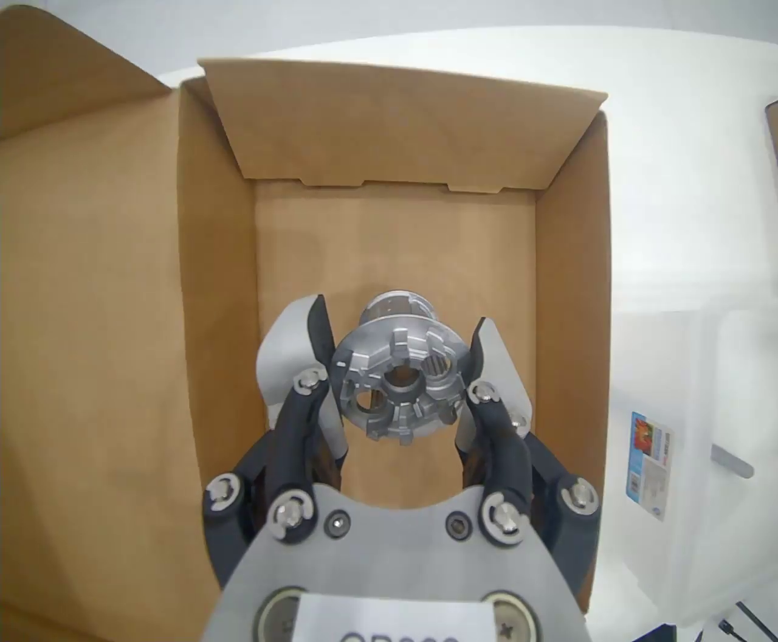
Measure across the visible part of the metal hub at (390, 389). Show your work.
Real size ≈ 5.5 cm
Edge pixels: (360, 429), (442, 324)
Size in the image = √((442 - 360)² + (429 - 324)²) = 133 px
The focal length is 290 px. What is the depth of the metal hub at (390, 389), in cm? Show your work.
Distance = focal length · real size / size in the image = 290 · 5.5 / 133 = 12.0 cm
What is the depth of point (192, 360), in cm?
13.3
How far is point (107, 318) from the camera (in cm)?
13.2
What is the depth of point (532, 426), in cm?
22.5
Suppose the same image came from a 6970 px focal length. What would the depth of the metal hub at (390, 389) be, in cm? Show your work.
Distance = focal length · real size / size in the image = 6970 · 5.5 / 133 = 288.2 cm
